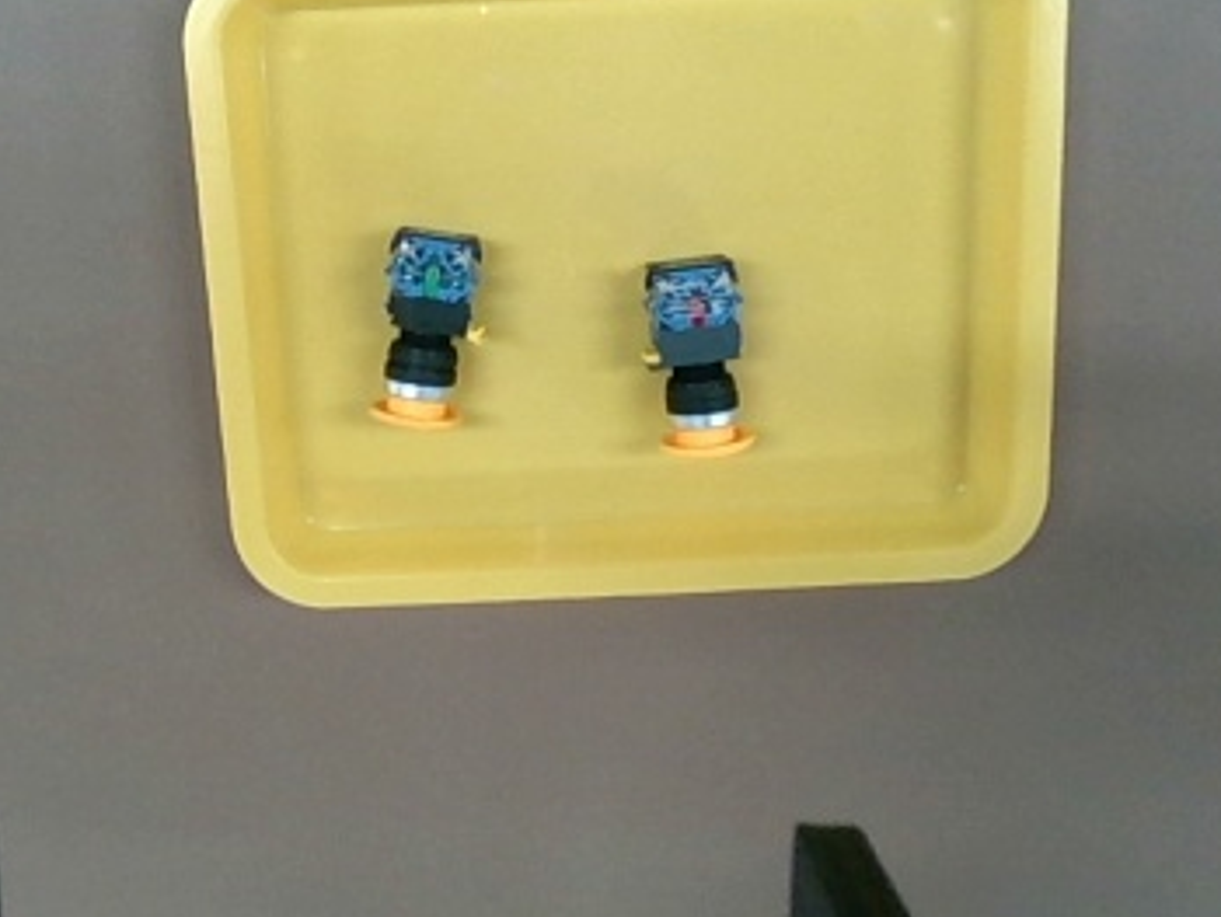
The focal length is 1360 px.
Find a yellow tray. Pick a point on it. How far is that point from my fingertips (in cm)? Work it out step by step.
Where the fingertips would meet: pixel (411, 855), depth ≈ 16.4 cm
Yellow tray: pixel (821, 99), depth ≈ 54.0 cm
Ahead = object depth − fingertip depth = 54.0 − 16.4 = 37.6 cm
Right of the fingertips ≈ 13.9 cm
Down from the fingertips ≈ -16.6 cm
Total distance = √(ahead² + right² + down²) = √(37.6² + 13.9² + (-16.6)²) = 43.4 cm
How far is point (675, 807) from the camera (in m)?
0.611
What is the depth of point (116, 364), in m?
0.571
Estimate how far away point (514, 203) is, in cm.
55.2
